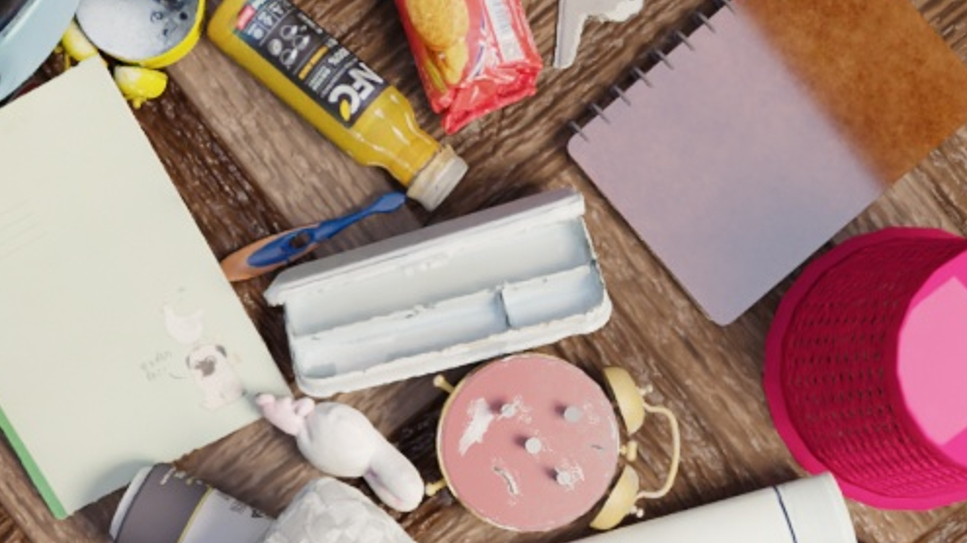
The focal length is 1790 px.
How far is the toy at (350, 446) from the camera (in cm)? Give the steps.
Endpoints: (255, 397), (425, 490)
Physical size ~ 12.4 cm
Size in pixels = sqrt((425 - 255)**2 + (490 - 397)**2) = 194 px
Distance from the camera = focal length * physical size / size in pixels = 1790 * 12.4 / 194 = 114.4 cm
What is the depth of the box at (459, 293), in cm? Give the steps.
Endpoints: (287, 339), (597, 258)
Physical size ~ 20.0 cm
Size in pixels = sqrt((597 - 287)**2 + (339 - 258)**2) = 320 px
Distance from the camera = focal length * physical size / size in pixels = 1790 * 20.0 / 320 = 111.9 cm
